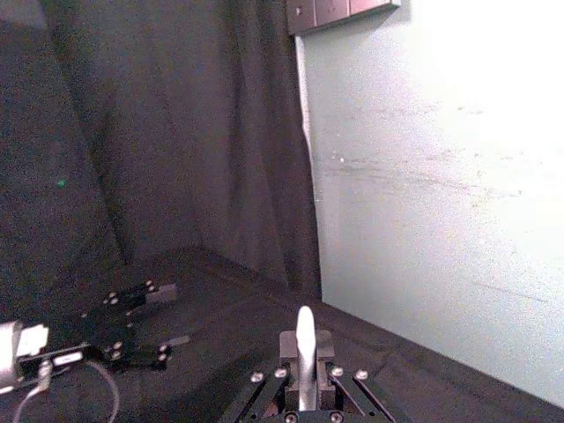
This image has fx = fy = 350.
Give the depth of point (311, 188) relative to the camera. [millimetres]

901 mm

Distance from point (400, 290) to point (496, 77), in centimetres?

49 cm

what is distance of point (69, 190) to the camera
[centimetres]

71 cm

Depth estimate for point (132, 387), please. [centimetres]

44 cm

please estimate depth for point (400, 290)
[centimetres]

82 cm

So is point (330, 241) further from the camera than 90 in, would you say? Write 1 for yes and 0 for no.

0

